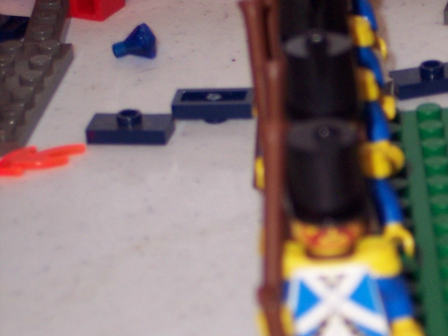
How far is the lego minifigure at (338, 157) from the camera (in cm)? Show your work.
Endpoints: (319, 30), (340, 255)
True size ≈ 3.6 cm
Size in pixels = √((340 - 319)² + (255 - 30)²) = 226 px
Focal length ≈ 2660 px
Distance from the camera = focal length · true size / size in pixels = 2660 · 3.6 / 226 = 42.4 cm
